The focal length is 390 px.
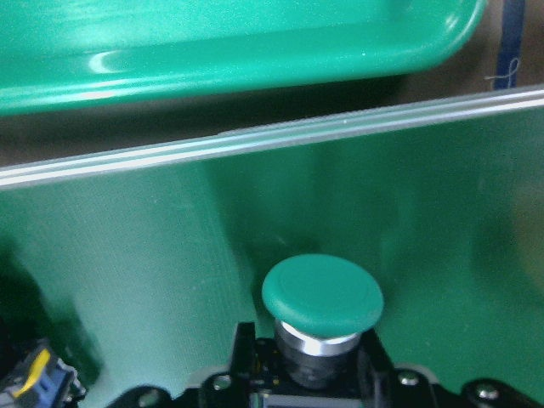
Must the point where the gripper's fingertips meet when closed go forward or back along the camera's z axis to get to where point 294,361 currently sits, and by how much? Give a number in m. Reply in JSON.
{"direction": "back", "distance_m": 0.028}

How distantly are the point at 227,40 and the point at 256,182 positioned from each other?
7.8 cm

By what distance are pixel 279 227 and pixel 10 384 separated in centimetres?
10.7

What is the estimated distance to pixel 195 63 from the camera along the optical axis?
167 mm

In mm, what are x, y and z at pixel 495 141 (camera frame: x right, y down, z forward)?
(75, -22, 133)

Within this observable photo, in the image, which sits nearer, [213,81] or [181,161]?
[181,161]

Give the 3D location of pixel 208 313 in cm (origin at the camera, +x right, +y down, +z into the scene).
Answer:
(-2.6, 4.3, 15.9)

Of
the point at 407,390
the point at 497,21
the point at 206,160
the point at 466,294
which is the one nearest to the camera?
the point at 407,390

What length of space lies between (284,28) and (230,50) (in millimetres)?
28

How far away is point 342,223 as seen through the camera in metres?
0.144

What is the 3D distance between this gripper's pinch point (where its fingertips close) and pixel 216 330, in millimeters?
36

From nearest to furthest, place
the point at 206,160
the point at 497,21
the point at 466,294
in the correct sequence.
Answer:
the point at 206,160, the point at 466,294, the point at 497,21

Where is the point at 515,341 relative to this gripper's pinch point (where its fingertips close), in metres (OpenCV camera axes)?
(0.091, 0.000, 0.006)

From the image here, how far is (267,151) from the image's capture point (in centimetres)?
13.2

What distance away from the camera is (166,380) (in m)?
0.172

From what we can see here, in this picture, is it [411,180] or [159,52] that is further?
[159,52]

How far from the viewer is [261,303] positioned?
158mm

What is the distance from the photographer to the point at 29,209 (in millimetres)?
139

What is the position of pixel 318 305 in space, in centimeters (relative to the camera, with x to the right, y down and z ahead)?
(1.5, 3.3, 13.0)

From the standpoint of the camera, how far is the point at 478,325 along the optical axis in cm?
16.3

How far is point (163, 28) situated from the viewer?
6.95 inches

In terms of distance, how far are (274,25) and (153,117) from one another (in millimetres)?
72

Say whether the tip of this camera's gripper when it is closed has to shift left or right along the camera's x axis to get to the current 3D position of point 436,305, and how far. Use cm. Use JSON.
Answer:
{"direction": "right", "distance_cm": 5.4}

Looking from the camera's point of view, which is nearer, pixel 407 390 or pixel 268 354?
pixel 407 390

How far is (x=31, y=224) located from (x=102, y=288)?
0.035 meters

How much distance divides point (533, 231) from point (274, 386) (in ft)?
0.361

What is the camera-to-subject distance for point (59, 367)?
6.03 inches
